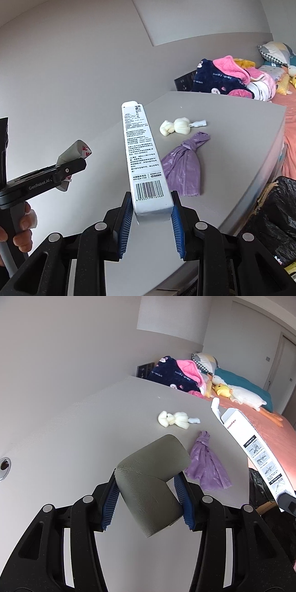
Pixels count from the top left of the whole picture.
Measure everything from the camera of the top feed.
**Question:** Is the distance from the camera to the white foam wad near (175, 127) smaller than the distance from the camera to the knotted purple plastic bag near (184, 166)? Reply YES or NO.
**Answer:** NO

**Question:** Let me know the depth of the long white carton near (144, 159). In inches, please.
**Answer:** 5.1 inches

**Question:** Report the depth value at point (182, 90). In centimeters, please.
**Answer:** 70.4 centimeters

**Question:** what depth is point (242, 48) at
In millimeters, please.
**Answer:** 941 millimeters

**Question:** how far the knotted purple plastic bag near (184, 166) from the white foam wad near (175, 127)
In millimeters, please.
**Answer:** 136 millimeters

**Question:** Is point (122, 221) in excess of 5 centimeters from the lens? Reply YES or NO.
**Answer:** YES

